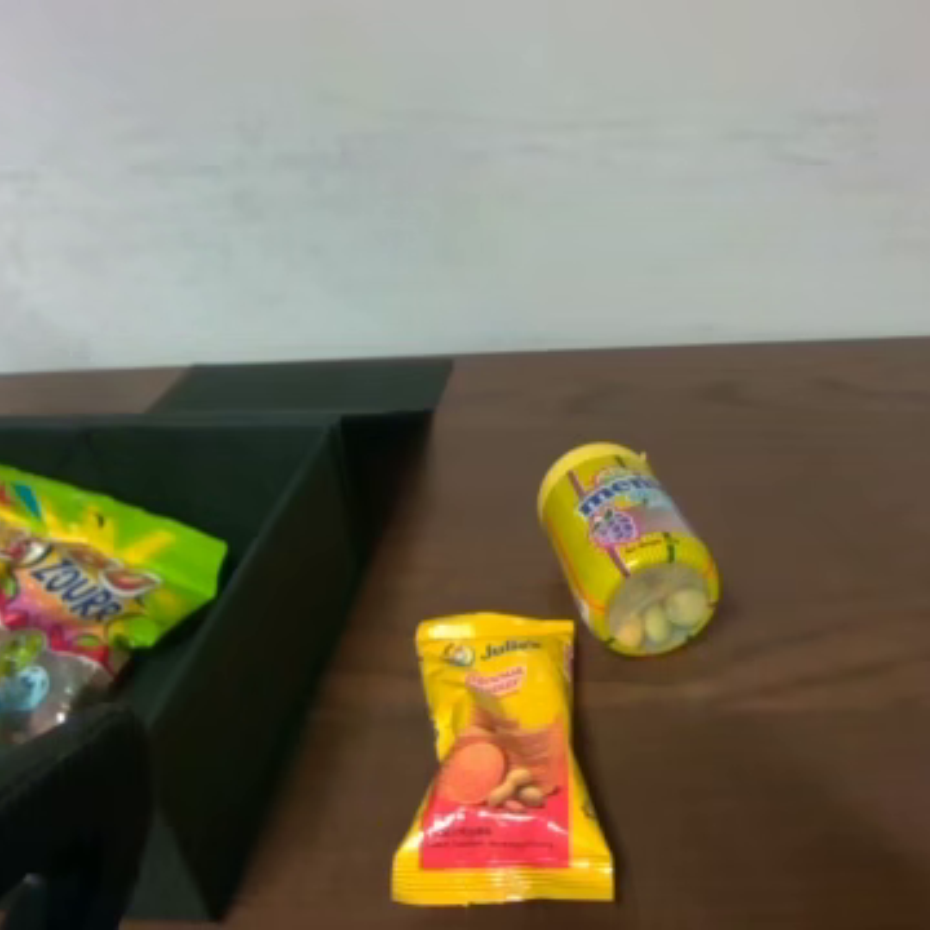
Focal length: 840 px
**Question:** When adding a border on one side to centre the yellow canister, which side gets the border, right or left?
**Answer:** right

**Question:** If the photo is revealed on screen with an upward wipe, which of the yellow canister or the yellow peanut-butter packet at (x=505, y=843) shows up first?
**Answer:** the yellow peanut-butter packet

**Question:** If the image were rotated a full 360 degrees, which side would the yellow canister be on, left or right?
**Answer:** right

